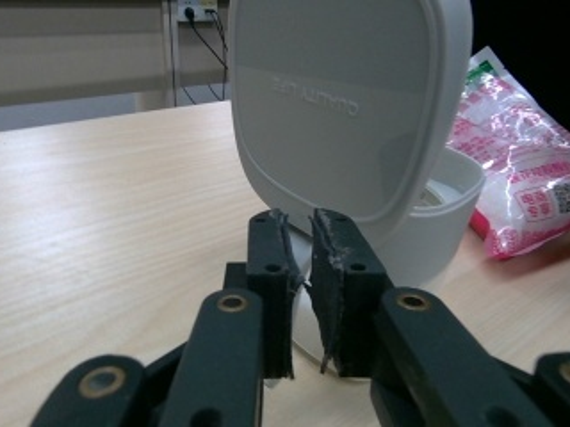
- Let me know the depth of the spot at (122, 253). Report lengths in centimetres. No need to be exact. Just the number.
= 26
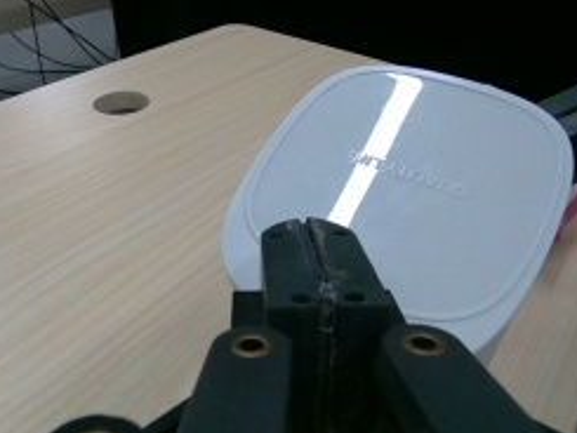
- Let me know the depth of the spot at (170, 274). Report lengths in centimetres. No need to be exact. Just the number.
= 28
